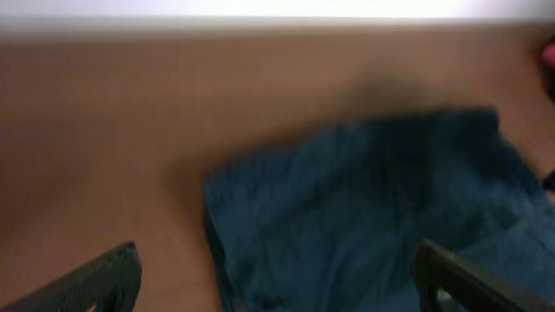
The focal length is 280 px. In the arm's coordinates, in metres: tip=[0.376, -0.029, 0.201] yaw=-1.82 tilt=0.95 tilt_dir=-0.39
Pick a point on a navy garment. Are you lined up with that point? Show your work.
Navy garment: pixel (326, 206)
Going straight down, the gripper lands at: (237, 285)
Gap right in the image ≈ 0.096 m
Gap up in the image ≈ 0.085 m
Image right, in the arm's axes = (cos(yaw), sin(yaw)) = (cos(-1.82), sin(-1.82)) = (-0.247, -0.969)
Image up, in the arm's axes = (-sin(yaw), cos(yaw)) = (0.969, -0.247)
Move = gap right × image right + gap up × image up = 0.096 × (-0.247, -0.969) + 0.085 × (0.969, -0.247) = (0.059, -0.114) m
Goal = tip + move = (0.376, -0.029) + (0.059, -0.114) = (0.435, -0.143) m
Length of the move = √(0.059² + (-0.114)²) = 0.128 m
Lined up (within 0.02 m)? 0.128 ≥ 0.02, so no
